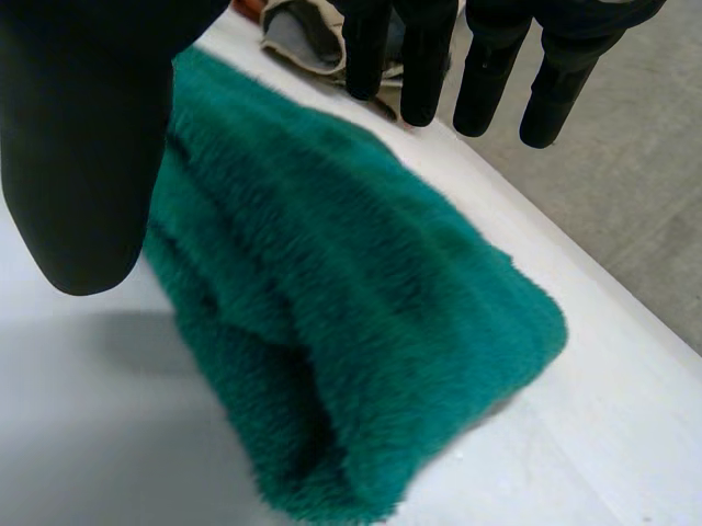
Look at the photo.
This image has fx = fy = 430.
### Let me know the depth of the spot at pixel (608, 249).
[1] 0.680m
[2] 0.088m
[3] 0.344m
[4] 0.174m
1

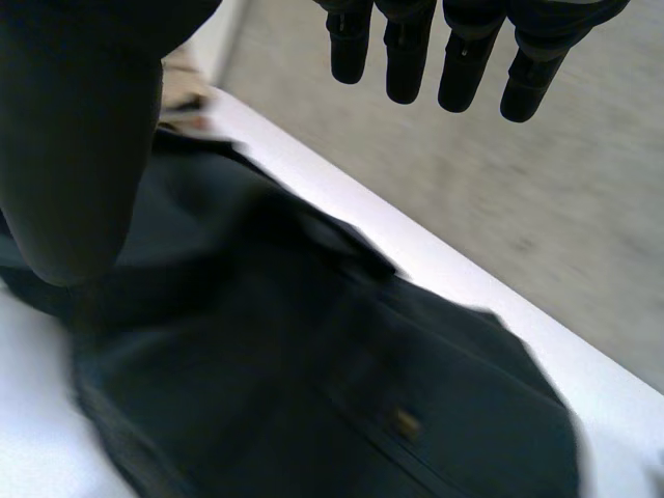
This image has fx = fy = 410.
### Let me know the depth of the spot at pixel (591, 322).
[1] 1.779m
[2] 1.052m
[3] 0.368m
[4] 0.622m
4

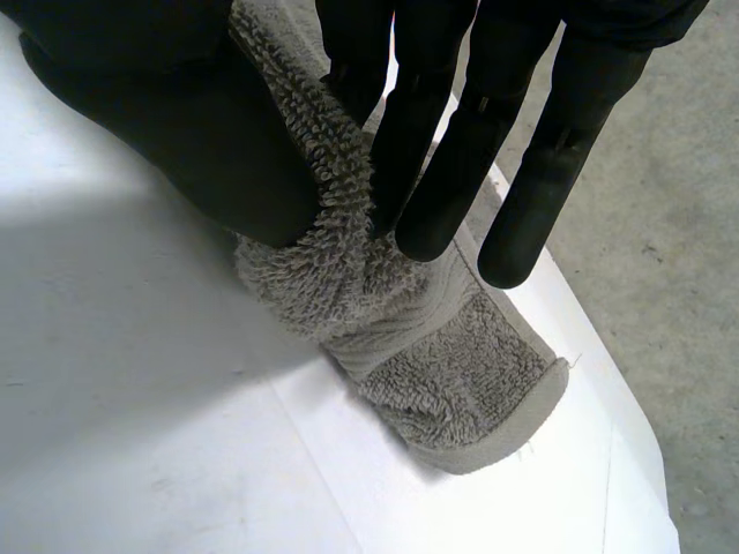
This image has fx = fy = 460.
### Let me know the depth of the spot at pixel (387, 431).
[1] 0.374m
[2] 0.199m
2

